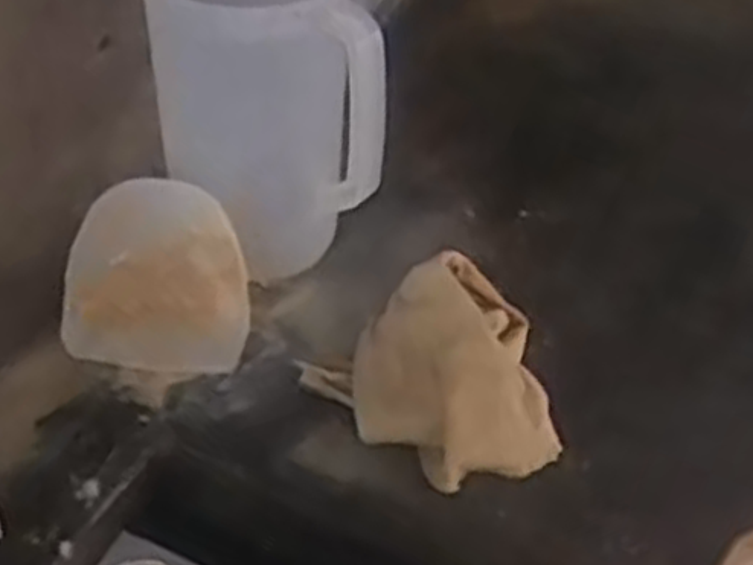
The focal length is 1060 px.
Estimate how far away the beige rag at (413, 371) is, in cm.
74.8
